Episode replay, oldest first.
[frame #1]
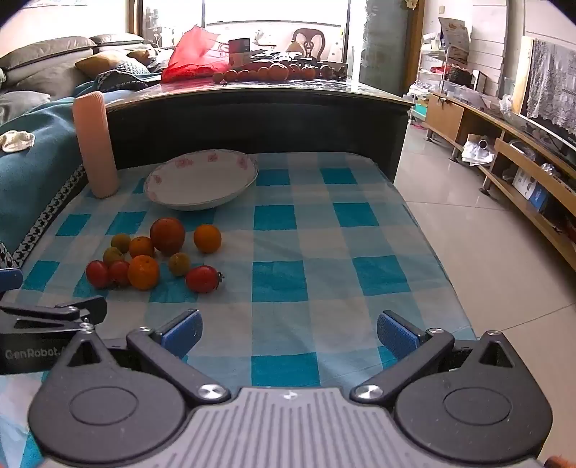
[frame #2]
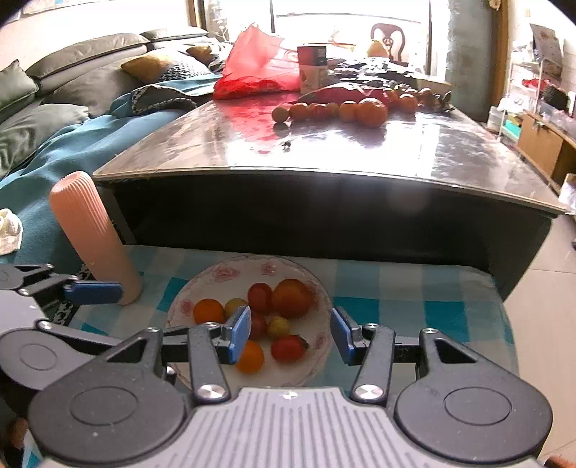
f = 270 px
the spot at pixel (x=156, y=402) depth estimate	48 millimeters
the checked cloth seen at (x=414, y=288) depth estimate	290 millimeters
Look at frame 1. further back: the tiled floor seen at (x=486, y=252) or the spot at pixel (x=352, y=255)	the tiled floor seen at (x=486, y=252)
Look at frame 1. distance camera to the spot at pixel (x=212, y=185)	388 millimeters
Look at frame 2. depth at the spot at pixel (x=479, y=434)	35 millimeters
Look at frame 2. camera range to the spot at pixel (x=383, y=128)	334 millimeters
